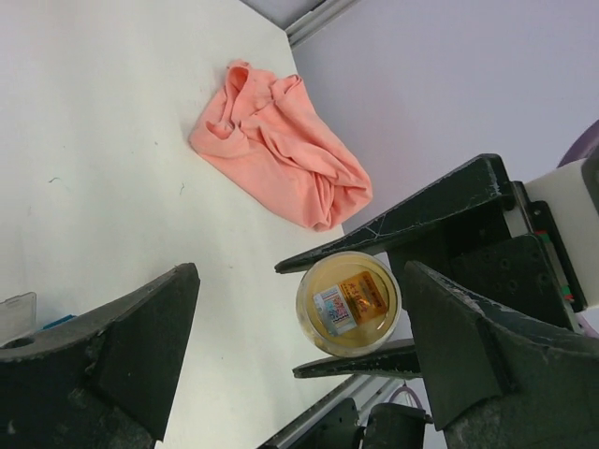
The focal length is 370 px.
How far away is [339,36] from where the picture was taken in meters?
0.78

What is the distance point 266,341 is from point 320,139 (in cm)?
33.8

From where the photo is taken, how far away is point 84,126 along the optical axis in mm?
356

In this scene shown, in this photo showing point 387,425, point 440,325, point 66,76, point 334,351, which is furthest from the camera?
point 387,425

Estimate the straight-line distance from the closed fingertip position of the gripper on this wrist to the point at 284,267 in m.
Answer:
0.05

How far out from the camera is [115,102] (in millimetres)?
393

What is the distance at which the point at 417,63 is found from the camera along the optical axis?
0.69 metres

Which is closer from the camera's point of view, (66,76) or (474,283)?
(474,283)

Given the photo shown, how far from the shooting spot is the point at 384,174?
73.3cm

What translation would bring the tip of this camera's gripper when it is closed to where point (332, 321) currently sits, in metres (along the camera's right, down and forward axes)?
(0.014, 0.023, 0.009)

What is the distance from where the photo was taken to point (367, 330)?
155 millimetres

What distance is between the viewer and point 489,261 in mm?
168

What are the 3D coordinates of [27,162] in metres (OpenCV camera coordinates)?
(-0.235, -0.052, 0.305)

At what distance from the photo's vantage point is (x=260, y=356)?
1.469 feet

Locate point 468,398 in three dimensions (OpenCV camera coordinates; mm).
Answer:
(41, 44, 91)

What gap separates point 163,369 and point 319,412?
1.459 ft

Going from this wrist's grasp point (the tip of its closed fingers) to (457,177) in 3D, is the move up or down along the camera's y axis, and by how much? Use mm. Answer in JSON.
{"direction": "up", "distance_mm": 40}

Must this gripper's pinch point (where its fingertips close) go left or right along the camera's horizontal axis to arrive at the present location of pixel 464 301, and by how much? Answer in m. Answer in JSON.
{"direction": "right", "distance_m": 0.046}

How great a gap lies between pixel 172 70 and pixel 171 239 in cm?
23.6

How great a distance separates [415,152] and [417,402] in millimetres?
489

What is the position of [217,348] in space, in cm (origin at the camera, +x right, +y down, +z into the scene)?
(-9.7, 13.8, 40.2)

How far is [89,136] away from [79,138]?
0.039 ft

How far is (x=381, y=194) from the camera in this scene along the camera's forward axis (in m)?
0.74

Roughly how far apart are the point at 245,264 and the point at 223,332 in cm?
9.6

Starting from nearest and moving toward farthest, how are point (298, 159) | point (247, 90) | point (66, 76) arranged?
1. point (66, 76)
2. point (247, 90)
3. point (298, 159)

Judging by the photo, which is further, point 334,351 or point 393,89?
point 393,89

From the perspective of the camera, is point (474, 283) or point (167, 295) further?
point (474, 283)
